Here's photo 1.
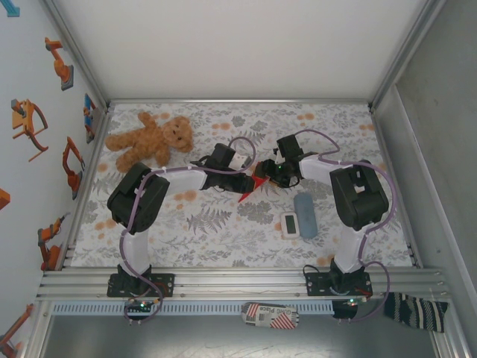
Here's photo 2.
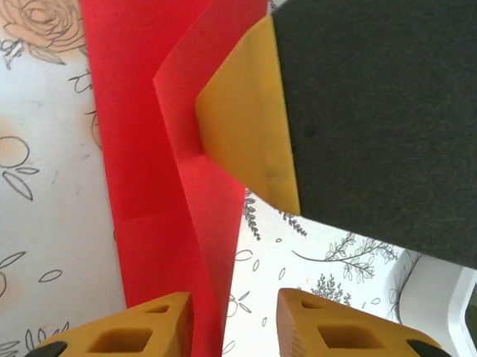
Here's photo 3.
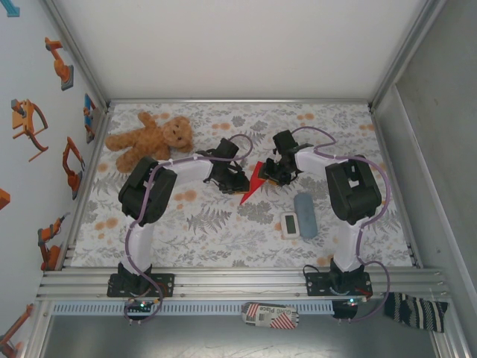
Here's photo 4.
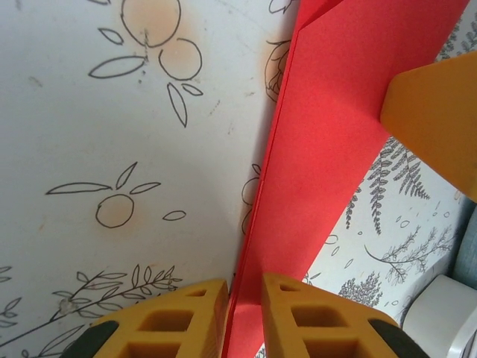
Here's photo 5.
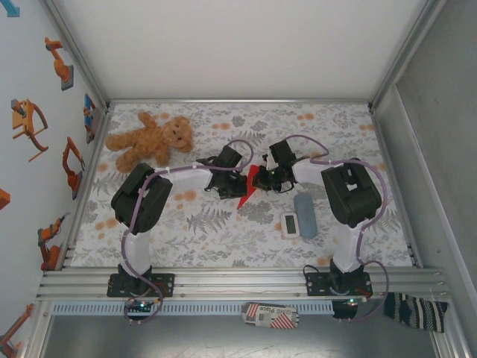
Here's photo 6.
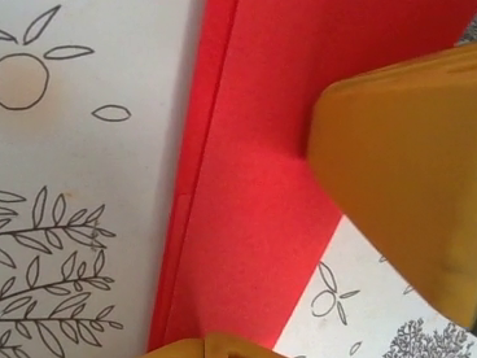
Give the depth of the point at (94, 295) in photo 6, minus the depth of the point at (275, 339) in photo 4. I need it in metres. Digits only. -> 0.022
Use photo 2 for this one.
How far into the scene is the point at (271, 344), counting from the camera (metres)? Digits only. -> 0.138
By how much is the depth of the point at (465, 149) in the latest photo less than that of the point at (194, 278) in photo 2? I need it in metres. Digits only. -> 0.051
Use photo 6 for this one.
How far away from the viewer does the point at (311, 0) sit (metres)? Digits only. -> 0.090
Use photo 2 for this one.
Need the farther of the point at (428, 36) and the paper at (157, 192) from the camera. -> paper at (157, 192)
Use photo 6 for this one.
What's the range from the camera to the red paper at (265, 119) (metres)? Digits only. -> 0.092
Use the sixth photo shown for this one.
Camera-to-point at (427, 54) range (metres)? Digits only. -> 0.109
